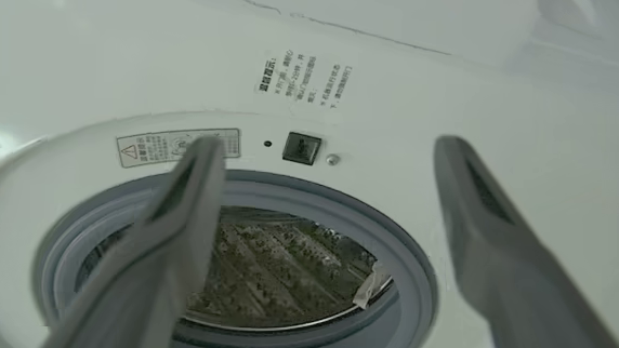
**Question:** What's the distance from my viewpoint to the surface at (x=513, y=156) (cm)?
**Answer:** 32.8

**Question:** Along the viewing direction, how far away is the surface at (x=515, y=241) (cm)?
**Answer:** 8.2

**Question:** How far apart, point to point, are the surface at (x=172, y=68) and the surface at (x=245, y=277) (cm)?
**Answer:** 50.2

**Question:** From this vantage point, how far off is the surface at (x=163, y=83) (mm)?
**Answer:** 293

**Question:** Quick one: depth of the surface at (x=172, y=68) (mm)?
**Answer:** 286

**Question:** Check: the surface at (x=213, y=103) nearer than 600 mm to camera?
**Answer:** Yes.

